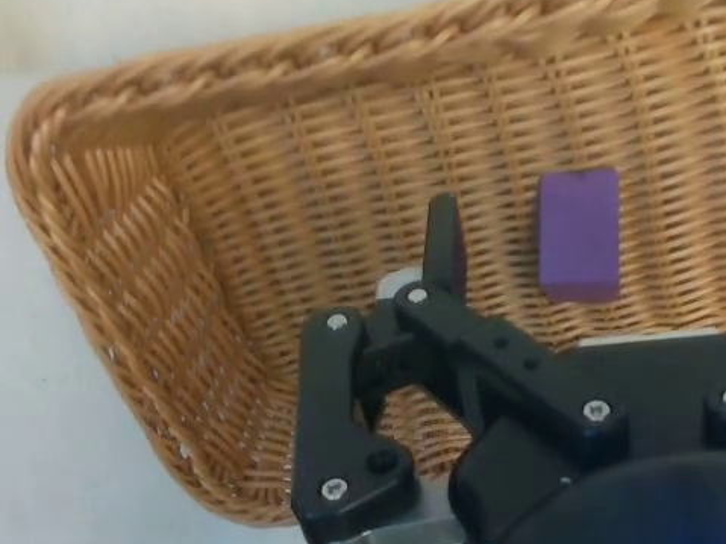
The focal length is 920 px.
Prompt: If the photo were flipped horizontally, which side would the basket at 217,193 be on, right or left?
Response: right

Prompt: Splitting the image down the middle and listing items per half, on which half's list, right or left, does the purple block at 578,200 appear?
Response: right

